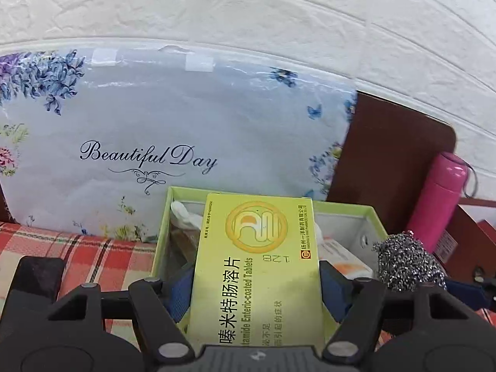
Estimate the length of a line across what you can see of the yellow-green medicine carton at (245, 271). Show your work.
Physical span ≈ 6.2 cm
Opposite edges: (195, 272), (318, 270)
Apparent span = √((318 - 195)² + (272 - 270)²) = 123 px
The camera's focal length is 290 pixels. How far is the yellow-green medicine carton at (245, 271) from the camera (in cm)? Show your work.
Depth = focal length × physical span / apparent span = 290 × 6.2 / 123 = 14.6 cm
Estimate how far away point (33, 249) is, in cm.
30.8
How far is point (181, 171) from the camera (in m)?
0.338
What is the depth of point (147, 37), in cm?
26.6
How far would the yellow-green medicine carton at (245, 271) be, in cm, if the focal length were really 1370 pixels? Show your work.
Depth = focal length × physical span / apparent span = 1370 × 6.2 / 123 = 69.1 cm
